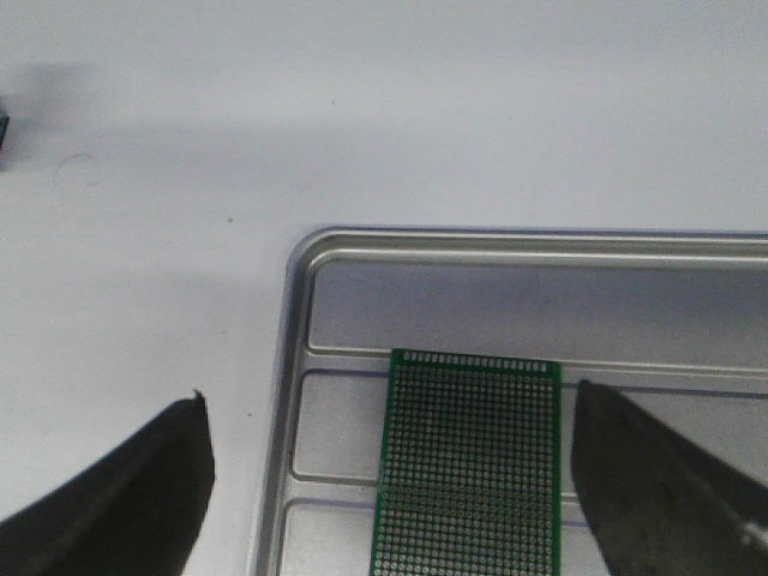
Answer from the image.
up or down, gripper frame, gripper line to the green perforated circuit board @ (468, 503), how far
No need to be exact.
7 centimeters down
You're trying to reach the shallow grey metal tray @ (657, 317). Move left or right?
Right
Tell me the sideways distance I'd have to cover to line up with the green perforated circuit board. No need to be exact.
3 centimeters right
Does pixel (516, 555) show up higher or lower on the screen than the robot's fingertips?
Lower
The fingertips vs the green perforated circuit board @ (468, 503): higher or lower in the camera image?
Higher
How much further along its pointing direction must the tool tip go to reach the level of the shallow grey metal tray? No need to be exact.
10 centimeters
